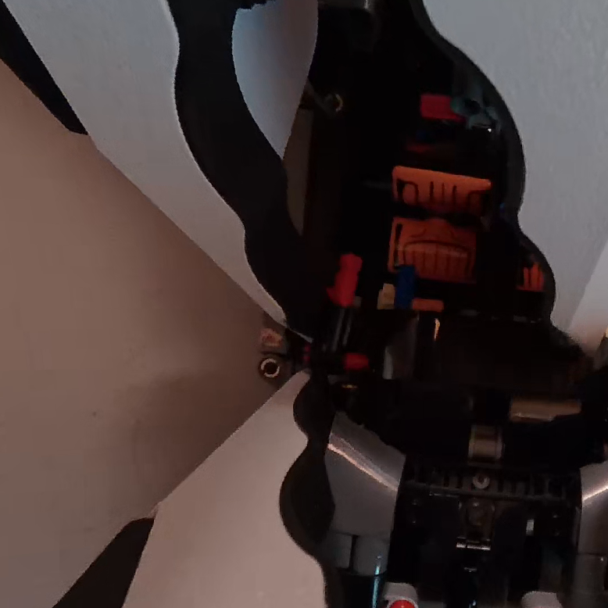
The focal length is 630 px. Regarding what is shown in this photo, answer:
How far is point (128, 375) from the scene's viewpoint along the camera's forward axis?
0.194m

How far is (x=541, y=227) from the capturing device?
3.73 inches

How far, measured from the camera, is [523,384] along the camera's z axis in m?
0.133

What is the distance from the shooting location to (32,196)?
0.213 metres

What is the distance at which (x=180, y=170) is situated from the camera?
0.381 ft

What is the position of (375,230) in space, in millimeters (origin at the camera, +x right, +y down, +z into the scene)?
(21, -18, 170)

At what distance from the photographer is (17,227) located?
0.211 m

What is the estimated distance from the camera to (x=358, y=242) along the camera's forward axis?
170 mm

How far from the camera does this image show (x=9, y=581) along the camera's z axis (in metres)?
0.185

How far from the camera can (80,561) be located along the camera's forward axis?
18.3cm
